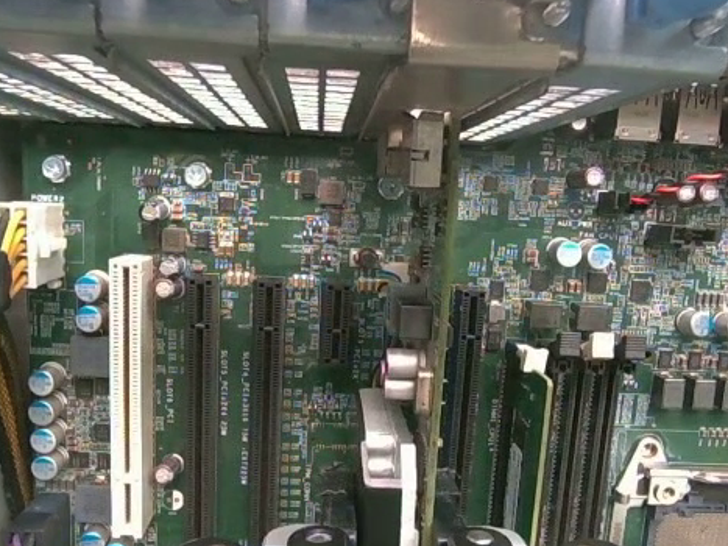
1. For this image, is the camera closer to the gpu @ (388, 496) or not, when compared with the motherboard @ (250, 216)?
Yes
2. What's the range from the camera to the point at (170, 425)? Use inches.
8 in
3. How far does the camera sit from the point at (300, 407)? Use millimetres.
197 mm
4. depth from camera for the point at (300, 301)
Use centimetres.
19 cm
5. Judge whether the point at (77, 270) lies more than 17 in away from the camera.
No
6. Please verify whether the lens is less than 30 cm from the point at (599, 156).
Yes
